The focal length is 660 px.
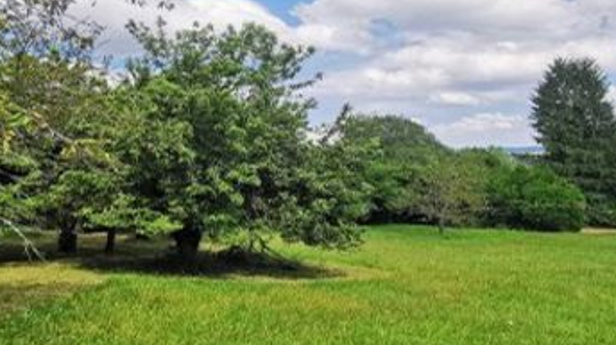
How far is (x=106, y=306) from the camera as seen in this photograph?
26.3 feet

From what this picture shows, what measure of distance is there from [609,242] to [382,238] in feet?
33.6

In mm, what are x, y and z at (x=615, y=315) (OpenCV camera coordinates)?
(4259, 1996, 9008)

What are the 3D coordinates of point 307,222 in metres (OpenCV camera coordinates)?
(-0.02, 1.04, 13.35)

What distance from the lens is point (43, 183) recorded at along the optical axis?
42.8 feet

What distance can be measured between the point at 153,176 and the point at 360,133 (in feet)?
16.6

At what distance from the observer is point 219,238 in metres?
12.7

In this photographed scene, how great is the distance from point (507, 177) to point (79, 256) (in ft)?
96.9

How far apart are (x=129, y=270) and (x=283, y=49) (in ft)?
19.1

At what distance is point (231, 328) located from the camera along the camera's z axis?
689 centimetres

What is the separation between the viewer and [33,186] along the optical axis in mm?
13585

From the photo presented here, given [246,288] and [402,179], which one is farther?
[402,179]

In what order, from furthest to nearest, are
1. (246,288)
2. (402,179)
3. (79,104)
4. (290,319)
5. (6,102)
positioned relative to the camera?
(402,179) > (246,288) > (290,319) > (79,104) > (6,102)

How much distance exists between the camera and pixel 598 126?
5128cm

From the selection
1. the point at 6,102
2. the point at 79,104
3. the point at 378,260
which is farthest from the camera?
the point at 378,260

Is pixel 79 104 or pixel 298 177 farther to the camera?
pixel 298 177

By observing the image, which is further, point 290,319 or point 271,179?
point 271,179

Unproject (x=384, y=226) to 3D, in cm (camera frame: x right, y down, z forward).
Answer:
(431, 308, 3702)

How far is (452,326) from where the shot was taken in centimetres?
766

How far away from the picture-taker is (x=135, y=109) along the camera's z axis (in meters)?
10.6

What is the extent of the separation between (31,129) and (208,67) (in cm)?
1086

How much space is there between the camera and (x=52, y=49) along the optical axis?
5.61m

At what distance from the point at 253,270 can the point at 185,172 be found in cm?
319
